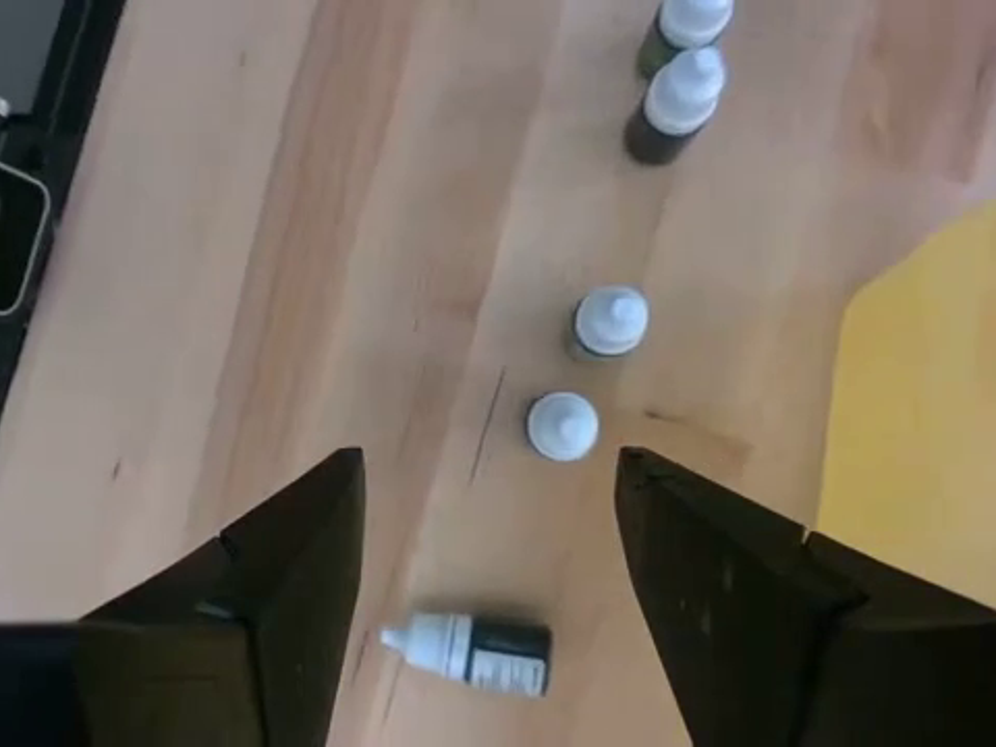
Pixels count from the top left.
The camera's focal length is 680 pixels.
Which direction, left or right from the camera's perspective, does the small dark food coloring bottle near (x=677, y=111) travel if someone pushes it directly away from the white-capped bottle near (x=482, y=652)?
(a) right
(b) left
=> (a) right
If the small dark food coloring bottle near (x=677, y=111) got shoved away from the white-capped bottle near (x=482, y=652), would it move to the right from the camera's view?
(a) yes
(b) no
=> (a) yes
